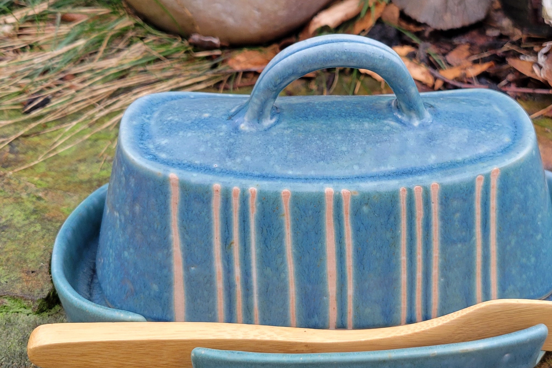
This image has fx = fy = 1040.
Estimate the distance from the camera to the wooden butter knife. I need it in cm. Round it. Format: JSON
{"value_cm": 34}
At what distance from the camera does the arched lid handle appear (cm)? Round it. Format: JSON
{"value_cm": 34}
Let me know whether pixel (367, 274) is farther from the camera than 67 cm. Format: JSON
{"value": false}
